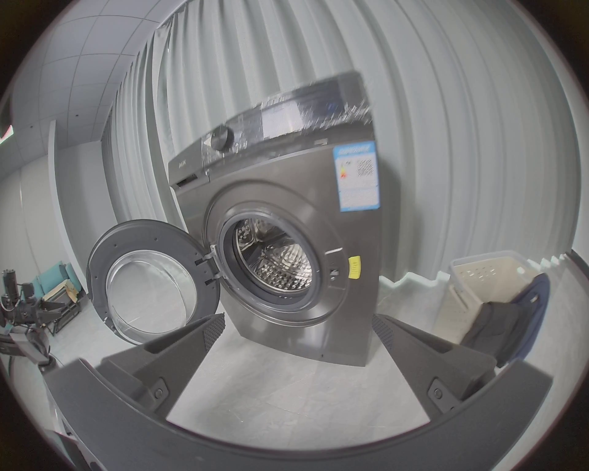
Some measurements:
Question: What is the direct line distance between the spot at pixel (x=337, y=212) and the spot at pixel (x=326, y=129)?
[A] 15 cm [B] 21 cm
Answer: [A] 15 cm

Question: Depth reading at the spot at pixel (x=196, y=155)?
[A] 62 cm [B] 35 cm
Answer: [B] 35 cm

Question: Between the spot at pixel (x=266, y=378) and the spot at pixel (x=261, y=192), what's the distance?
[A] 69 cm [B] 148 cm
Answer: [A] 69 cm

